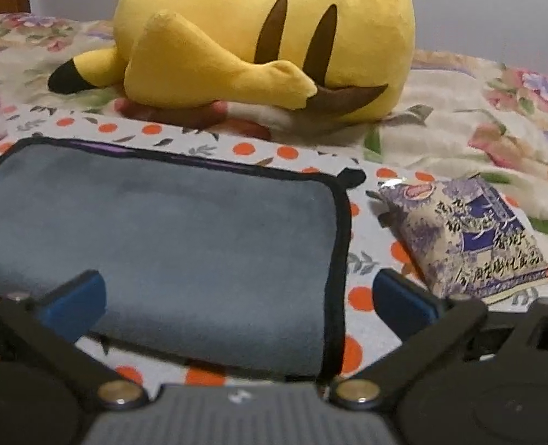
From the look of it, the surface at (176, 19) is 348 millimeters from the camera.
Comparing the purple snack packet at (469, 235) and the surface at (148, 185), the more distant object is the surface at (148, 185).
In camera coordinates, the surface at (58, 212) has a depth of 269 millimeters.
The actual distance between the purple snack packet at (469, 235) and the surface at (537, 189) is close to 221 millimeters.
Looking through the camera, the surface at (537, 189) is about 404 millimeters away.
In this photo, of the surface at (361, 23) and the surface at (524, 387), the one closer to the camera is the surface at (524, 387).
